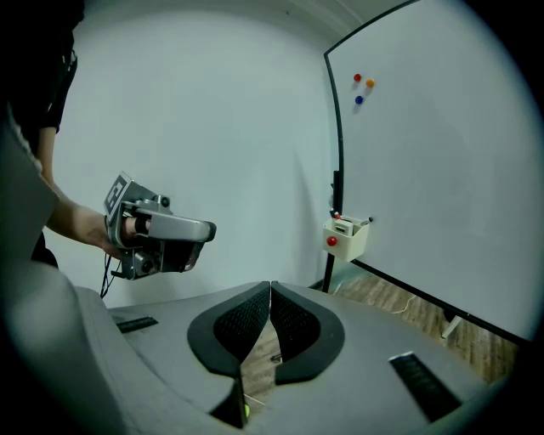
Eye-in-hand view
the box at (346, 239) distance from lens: 31.5 cm
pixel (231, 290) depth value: 8.5 cm
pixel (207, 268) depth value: 69.0 cm
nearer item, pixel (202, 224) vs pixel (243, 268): Pixel (202, 224)
